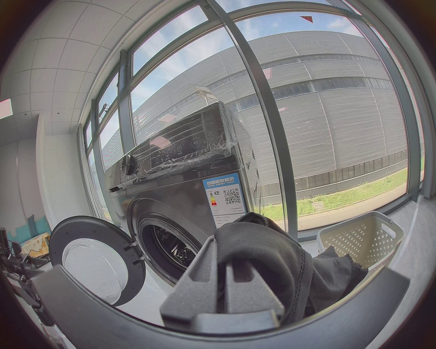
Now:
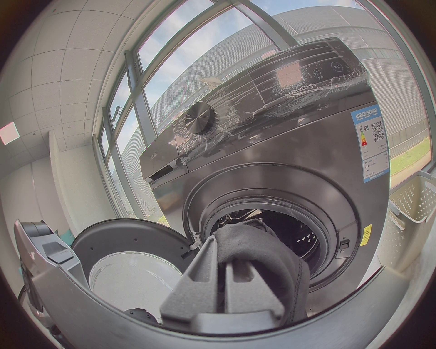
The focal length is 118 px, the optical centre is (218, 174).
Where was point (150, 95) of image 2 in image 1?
[135, 99]
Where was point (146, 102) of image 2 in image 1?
[130, 106]
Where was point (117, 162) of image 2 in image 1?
[97, 156]
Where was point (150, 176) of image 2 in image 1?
[109, 189]
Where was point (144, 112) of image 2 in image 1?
[127, 116]
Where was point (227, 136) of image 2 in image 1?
[139, 180]
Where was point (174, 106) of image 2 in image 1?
[152, 116]
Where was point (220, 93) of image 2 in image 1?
[138, 151]
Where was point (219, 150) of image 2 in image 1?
[137, 187]
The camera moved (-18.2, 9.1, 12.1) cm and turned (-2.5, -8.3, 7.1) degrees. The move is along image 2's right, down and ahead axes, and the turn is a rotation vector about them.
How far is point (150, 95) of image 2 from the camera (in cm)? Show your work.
In image 1: (135, 99)
Lens distortion: too large to triangulate
Estimated depth ≈ 117.5 cm
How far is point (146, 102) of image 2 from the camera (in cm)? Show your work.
In image 1: (130, 106)
Lens distortion: too large to triangulate
Estimated depth ≈ 120.6 cm
